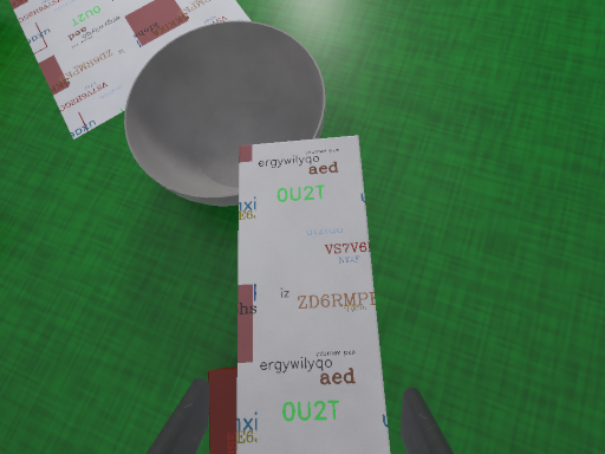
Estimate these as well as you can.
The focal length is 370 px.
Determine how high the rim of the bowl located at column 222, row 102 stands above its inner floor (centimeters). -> Approx. 6.0 cm
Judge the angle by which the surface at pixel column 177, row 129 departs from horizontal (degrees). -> Approx. 46°
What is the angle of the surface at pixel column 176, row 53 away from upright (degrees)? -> Approx. 6°
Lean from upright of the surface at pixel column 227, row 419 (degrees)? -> Approx. 90°
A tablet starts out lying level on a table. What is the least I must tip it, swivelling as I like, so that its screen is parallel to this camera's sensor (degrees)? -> Approx. 18°
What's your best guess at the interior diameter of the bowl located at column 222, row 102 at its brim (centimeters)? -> Approx. 15.1 cm
